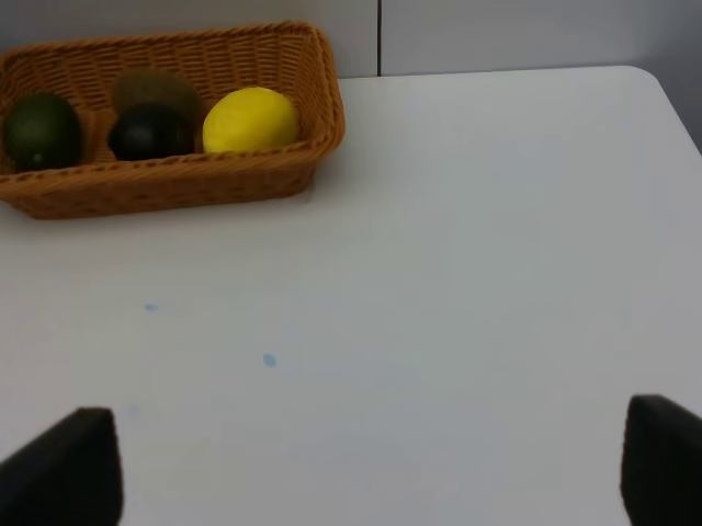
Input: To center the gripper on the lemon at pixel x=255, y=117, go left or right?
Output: left
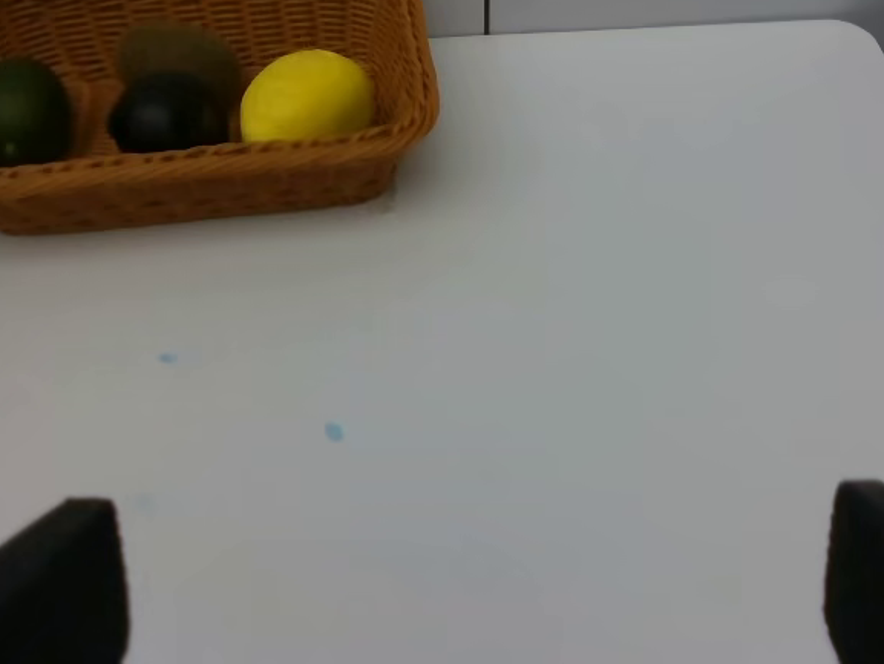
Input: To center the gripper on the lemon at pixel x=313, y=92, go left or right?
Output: left
